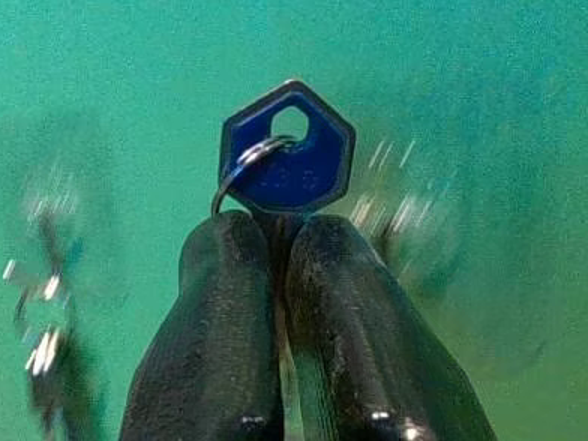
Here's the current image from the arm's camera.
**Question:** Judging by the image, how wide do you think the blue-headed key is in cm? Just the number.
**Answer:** 2.2

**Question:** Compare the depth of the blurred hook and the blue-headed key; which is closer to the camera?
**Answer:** blue-headed key

